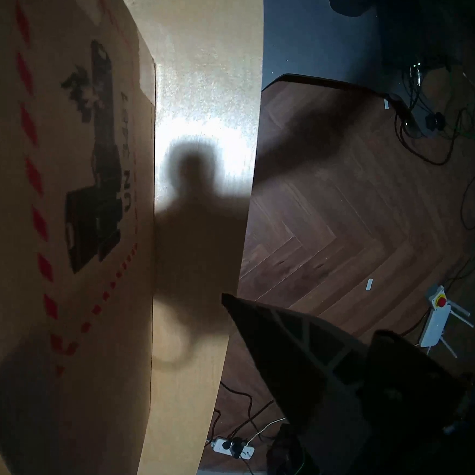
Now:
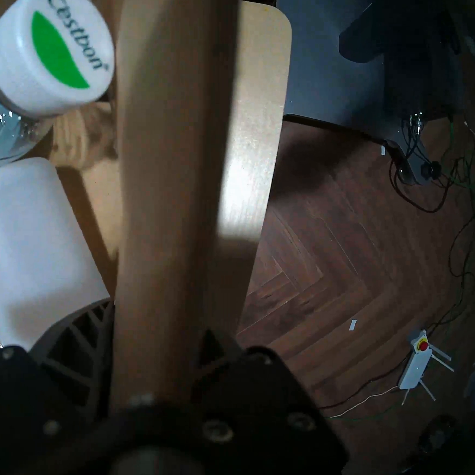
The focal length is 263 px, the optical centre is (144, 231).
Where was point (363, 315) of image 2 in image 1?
[378, 274]
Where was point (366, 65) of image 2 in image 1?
[359, 18]
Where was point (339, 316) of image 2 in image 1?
[355, 277]
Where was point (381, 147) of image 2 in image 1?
[384, 101]
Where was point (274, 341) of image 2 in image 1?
[291, 306]
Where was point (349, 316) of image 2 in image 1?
[365, 276]
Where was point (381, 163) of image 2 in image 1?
[386, 118]
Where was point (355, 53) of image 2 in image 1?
[347, 7]
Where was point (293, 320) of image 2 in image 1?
[308, 284]
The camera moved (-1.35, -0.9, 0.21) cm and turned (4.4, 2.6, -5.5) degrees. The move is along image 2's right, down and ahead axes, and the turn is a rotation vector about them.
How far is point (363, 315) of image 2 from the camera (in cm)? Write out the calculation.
Same point in image 1: (378, 274)
Lens distortion: too large to triangulate
Depth by eye ≈ 92.2 cm
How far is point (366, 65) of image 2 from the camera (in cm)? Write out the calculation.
Same point in image 1: (359, 18)
Lens distortion: too large to triangulate
Depth by eye ≈ 67.7 cm
